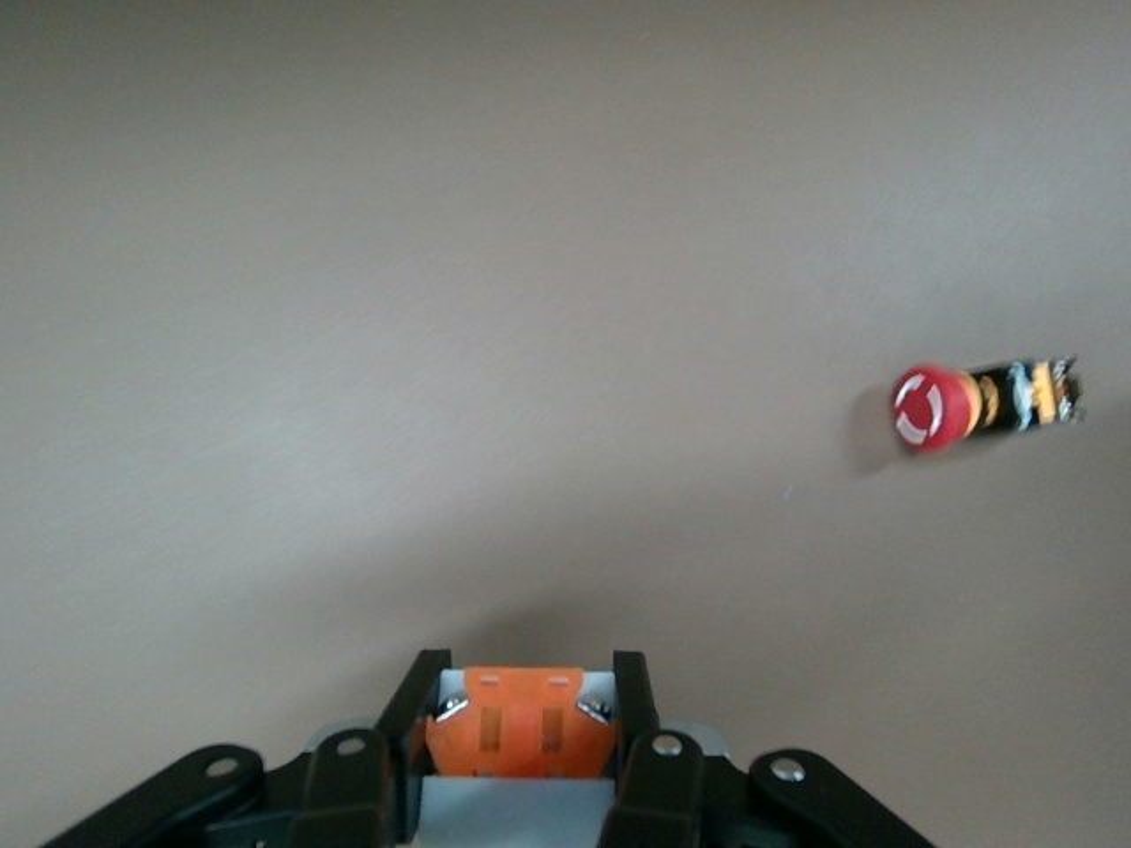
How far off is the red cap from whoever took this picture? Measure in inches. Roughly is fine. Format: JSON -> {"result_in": 11}
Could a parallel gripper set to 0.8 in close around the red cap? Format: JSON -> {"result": false}
